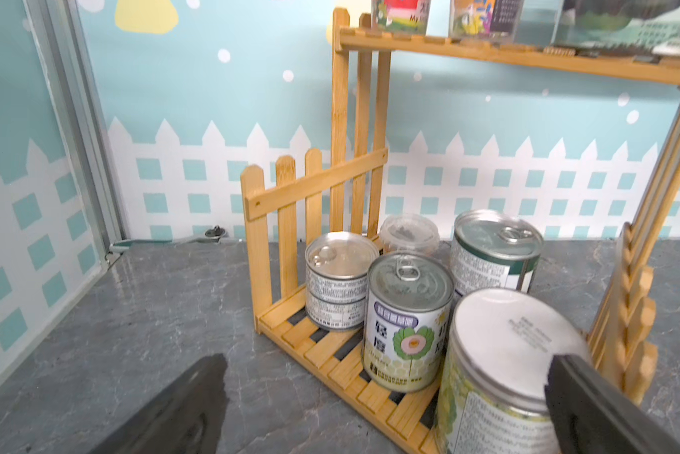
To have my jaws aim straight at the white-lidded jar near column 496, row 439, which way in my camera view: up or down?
In the gripper's camera frame, the direction toward the white-lidded jar near column 496, row 439 is down.
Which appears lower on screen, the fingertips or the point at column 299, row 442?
The point at column 299, row 442 is lower in the photo.
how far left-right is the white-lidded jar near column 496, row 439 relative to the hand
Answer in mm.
The sideways correction needed to align the end effector with the white-lidded jar near column 496, row 439 is 66 millimetres right.
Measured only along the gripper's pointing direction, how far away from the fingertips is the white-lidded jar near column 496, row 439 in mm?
Only counting the approach direction, the white-lidded jar near column 496, row 439 is forward of the fingertip plane by 50 millimetres.
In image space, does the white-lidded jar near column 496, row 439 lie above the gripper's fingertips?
No.
